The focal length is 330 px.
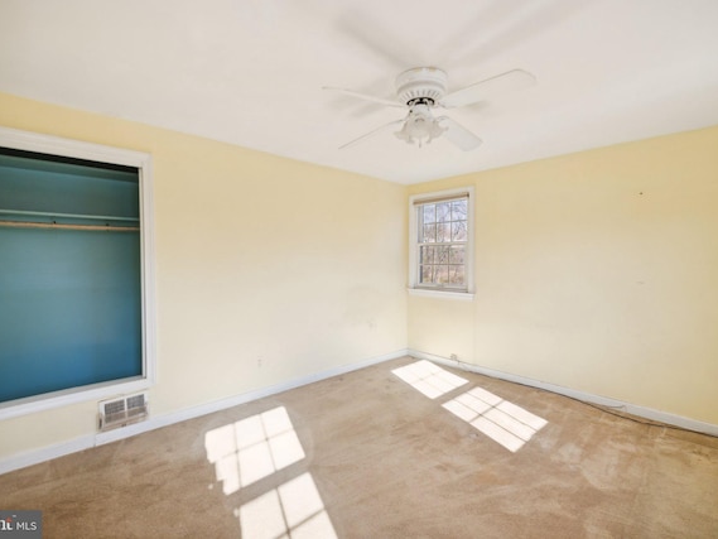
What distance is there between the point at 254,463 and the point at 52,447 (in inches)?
55.6

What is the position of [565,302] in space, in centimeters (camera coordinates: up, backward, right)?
(-33, -331, 207)

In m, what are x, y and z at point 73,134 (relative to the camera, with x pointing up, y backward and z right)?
(0.96, -2.33, -2.03)

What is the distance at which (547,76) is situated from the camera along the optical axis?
189cm

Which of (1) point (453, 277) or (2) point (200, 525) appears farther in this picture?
(1) point (453, 277)

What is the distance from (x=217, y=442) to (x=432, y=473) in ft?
5.18

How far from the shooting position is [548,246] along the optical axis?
3422 mm

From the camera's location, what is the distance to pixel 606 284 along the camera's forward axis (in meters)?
3.06

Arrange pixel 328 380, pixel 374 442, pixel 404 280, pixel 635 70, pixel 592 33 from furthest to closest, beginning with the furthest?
pixel 404 280, pixel 328 380, pixel 374 442, pixel 635 70, pixel 592 33

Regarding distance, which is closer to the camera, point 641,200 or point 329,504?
point 329,504

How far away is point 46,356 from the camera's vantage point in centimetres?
267

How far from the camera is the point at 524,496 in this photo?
1925mm

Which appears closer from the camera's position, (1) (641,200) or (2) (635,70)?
(2) (635,70)

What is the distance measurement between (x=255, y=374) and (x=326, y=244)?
5.16 feet

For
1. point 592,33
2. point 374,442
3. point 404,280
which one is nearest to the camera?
point 592,33

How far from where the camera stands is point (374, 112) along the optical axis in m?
2.35

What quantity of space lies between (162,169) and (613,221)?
13.0 ft

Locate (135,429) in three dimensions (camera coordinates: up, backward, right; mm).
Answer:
(-1252, -2571, -1748)

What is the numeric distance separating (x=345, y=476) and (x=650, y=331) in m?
2.82

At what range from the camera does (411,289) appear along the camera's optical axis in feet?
15.3

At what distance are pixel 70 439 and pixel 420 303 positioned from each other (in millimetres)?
3767

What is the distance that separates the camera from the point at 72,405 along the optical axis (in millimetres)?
2346

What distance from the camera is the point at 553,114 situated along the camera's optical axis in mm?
2383
